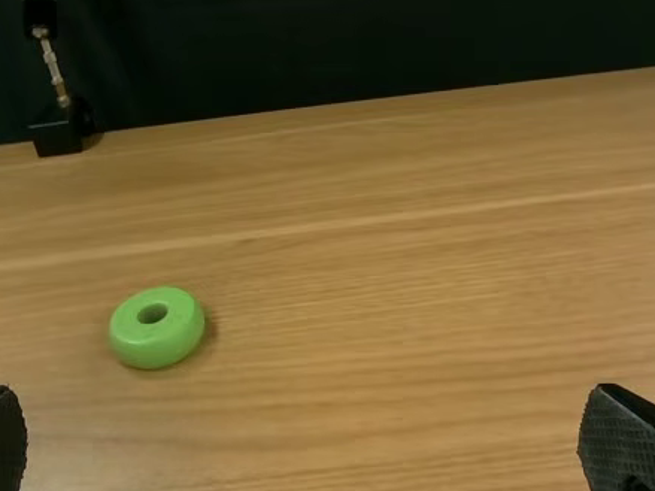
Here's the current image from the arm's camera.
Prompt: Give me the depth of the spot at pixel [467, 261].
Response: 37.2 cm

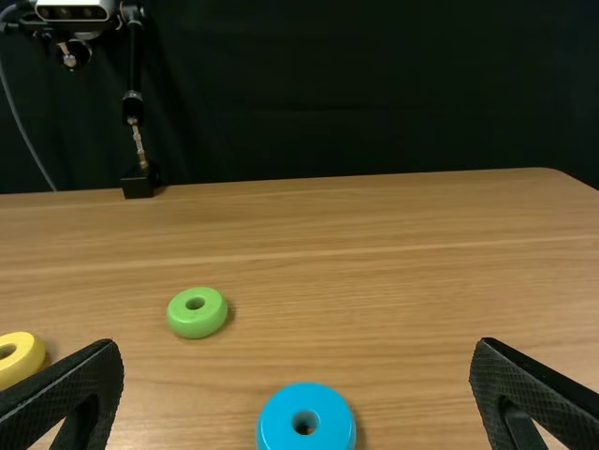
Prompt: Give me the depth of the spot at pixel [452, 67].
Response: 63.8 cm

